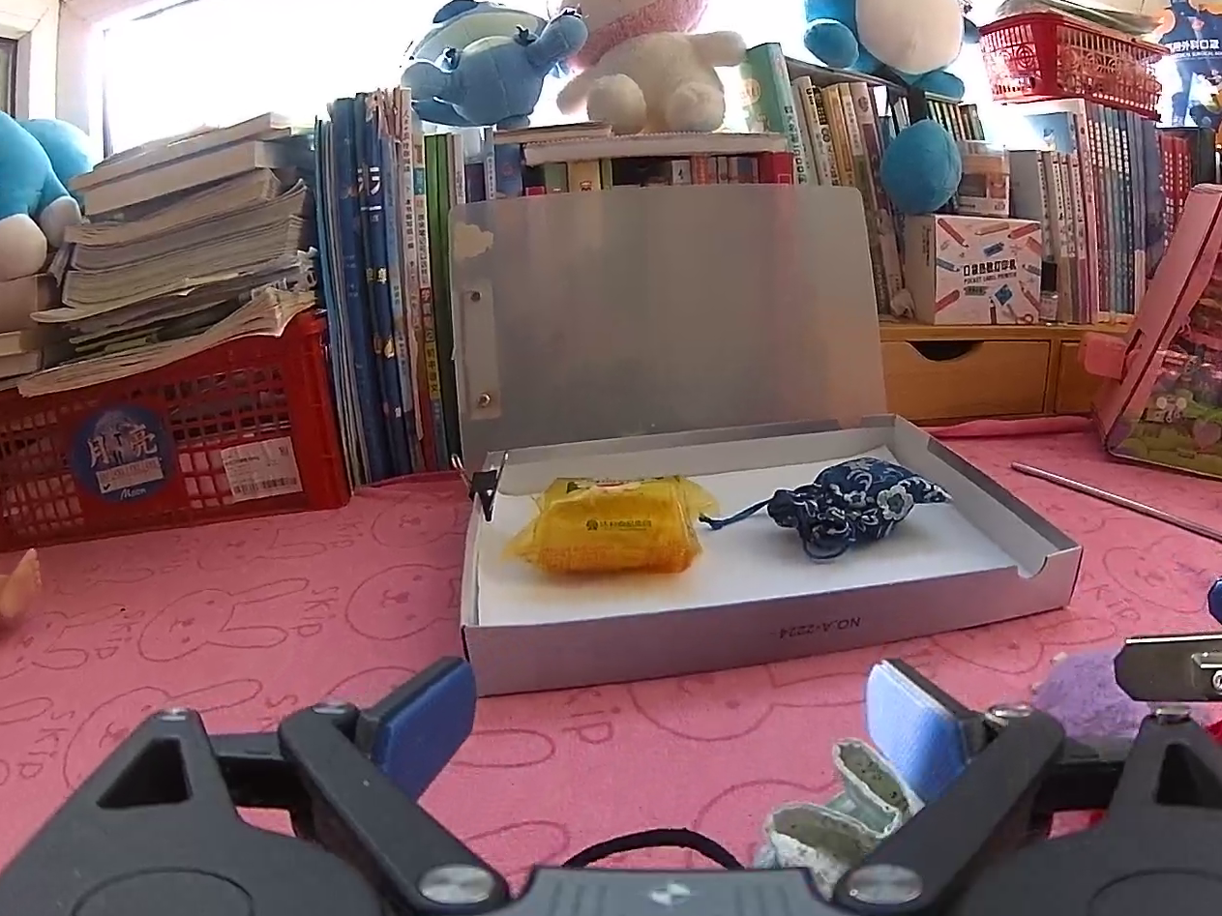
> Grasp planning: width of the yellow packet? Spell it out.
five centimetres
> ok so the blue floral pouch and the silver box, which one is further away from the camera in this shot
the blue floral pouch
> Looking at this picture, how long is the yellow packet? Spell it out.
nine centimetres
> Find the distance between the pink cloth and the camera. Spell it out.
thirty-six centimetres
